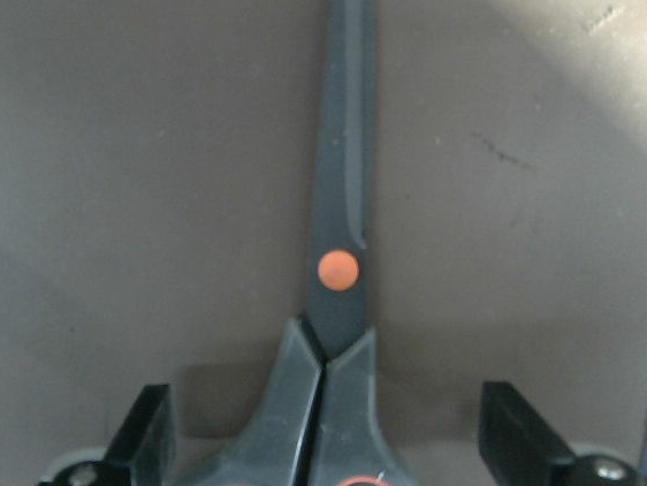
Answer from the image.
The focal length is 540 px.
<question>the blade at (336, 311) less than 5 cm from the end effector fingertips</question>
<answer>yes</answer>
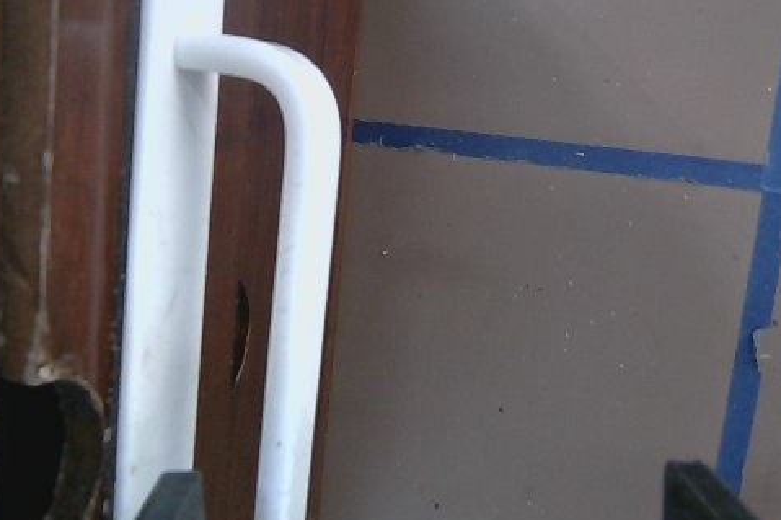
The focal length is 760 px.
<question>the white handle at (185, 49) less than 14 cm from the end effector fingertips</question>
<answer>yes</answer>
